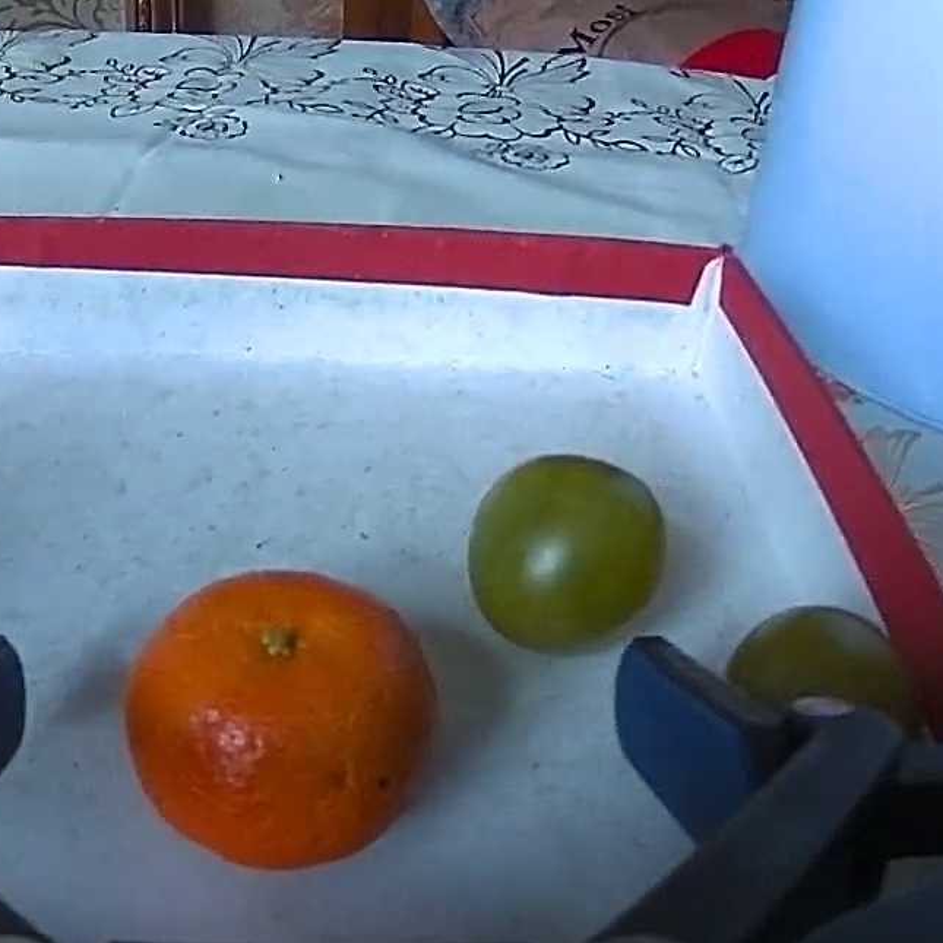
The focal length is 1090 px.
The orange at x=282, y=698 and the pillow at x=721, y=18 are 40 inches apart.
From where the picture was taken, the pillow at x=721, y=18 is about 38 inches away.
